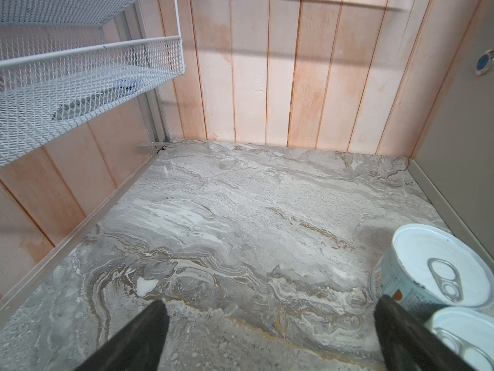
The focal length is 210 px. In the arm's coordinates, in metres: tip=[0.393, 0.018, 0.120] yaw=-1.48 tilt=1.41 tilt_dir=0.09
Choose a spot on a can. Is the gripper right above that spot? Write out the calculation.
Can: pixel (431, 273)
Going straight down, the gripper lands: below the image
Gap right in the image ≈ 0.131 m
Gap up in the image ≈ 0.053 m
Image right, in the arm's axes = (cos(yaw), sin(yaw)) = (cos(-1.48), sin(-1.48)) = (0.091, -0.996)
Image up, in the arm's axes = (-sin(yaw), cos(yaw)) = (0.996, 0.091)
Move = gap right × image right + gap up × image up = 0.131 × (0.091, -0.996) + 0.053 × (0.996, 0.091) = (0.065, -0.126) m
Target = tip + move = (0.393, 0.018) + (0.065, -0.126) = (0.458, -0.108) m
Length of the move = √(0.065² + (-0.126)²) = 0.142 m
Lined up (within 0.02 m)? 0.142 ≥ 0.02, so no
